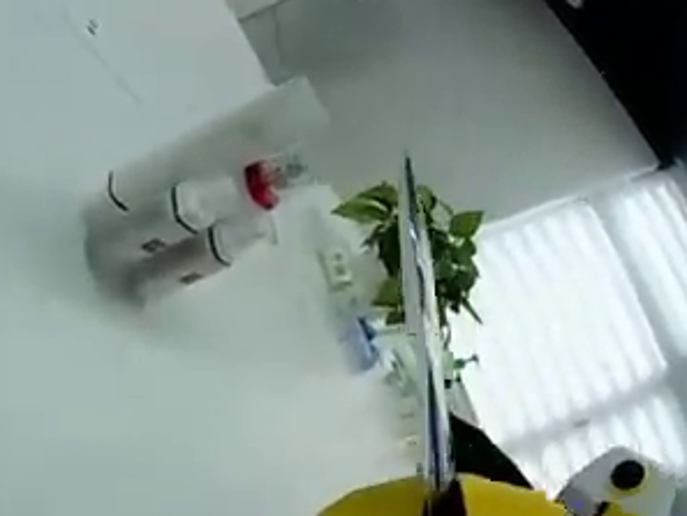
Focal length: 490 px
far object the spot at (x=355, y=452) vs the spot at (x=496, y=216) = the spot at (x=496, y=216)
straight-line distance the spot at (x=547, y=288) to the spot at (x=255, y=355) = 7.0 ft
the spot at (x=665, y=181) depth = 7.7 ft
